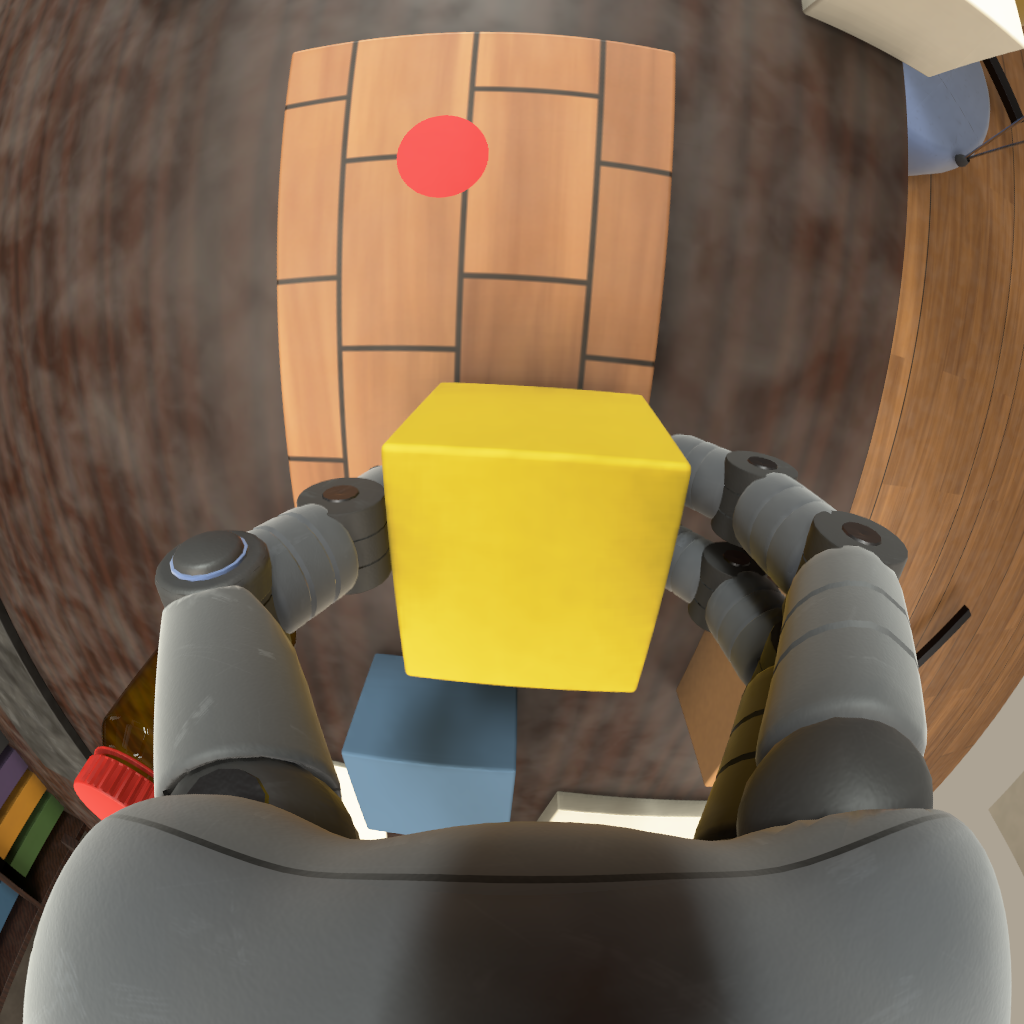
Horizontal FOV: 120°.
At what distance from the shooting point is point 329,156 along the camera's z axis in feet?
0.491

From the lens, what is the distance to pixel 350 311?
17.9cm

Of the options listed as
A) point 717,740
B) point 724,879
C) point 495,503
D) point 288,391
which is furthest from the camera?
point 717,740

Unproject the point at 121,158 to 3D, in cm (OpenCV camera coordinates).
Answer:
(-21.4, -19.4, 15.4)

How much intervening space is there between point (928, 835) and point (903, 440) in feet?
4.495

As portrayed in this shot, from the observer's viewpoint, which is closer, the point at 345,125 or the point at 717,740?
the point at 345,125

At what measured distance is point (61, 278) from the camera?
7.13 inches

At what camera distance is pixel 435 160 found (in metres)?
0.152

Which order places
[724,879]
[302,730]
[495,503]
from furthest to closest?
[495,503] → [302,730] → [724,879]

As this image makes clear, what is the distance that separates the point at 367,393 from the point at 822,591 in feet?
0.589

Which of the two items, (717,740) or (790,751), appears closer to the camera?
(790,751)

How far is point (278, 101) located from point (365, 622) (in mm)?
289

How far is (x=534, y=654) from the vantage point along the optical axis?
5.57 inches

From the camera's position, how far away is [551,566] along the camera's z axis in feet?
0.415

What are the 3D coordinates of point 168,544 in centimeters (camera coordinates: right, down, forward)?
(-22.1, 2.1, 26.0)

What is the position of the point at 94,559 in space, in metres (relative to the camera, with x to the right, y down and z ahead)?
(-0.311, 0.035, 0.269)

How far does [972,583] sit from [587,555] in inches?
75.99

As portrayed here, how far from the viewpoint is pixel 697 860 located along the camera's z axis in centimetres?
2.9

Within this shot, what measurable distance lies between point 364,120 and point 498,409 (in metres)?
0.136

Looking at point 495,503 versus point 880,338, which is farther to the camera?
point 880,338

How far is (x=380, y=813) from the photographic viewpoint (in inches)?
9.62

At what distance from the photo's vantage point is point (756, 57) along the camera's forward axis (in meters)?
0.137

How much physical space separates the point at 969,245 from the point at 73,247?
1.623 metres
